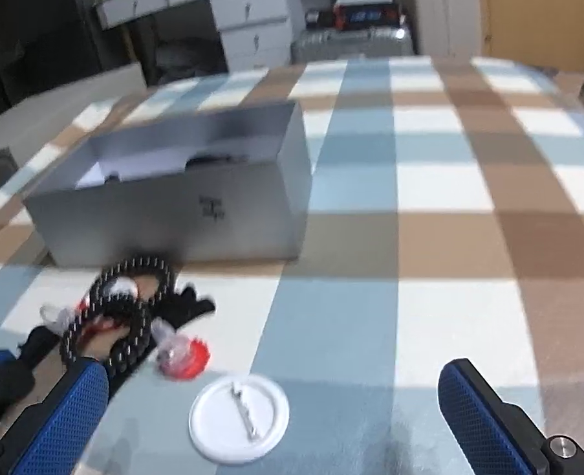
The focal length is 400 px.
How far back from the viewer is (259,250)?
223 millimetres

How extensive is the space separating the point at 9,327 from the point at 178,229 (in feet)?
0.47

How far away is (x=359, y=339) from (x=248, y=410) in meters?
0.06

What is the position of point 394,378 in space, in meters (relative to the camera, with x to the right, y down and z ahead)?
(0.043, 0.059, 0.155)

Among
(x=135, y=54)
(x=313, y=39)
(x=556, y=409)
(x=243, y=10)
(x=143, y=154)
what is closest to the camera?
(x=556, y=409)

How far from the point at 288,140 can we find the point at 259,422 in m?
0.14

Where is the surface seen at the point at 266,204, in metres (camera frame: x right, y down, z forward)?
(-0.013, -0.017, 0.205)

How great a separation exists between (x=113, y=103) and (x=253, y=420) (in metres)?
0.63

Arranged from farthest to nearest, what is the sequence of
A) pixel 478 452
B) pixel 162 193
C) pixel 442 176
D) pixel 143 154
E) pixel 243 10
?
pixel 243 10 → pixel 143 154 → pixel 442 176 → pixel 162 193 → pixel 478 452

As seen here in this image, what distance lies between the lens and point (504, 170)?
10.49 inches

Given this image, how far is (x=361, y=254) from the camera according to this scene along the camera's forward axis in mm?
221

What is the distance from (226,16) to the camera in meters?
1.58

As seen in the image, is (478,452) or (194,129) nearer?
(478,452)

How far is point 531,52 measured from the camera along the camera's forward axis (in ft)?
5.82

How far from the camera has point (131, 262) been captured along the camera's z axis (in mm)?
235

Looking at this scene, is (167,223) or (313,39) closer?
(167,223)

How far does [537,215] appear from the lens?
0.22m

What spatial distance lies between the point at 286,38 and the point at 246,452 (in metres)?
1.77

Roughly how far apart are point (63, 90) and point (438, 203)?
2.697ft

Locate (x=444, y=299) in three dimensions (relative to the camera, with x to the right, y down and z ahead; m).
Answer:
(0.075, 0.030, 0.184)

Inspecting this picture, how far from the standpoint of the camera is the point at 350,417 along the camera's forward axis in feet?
0.48

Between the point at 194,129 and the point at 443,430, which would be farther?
the point at 194,129

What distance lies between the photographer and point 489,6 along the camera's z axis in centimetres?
168.7
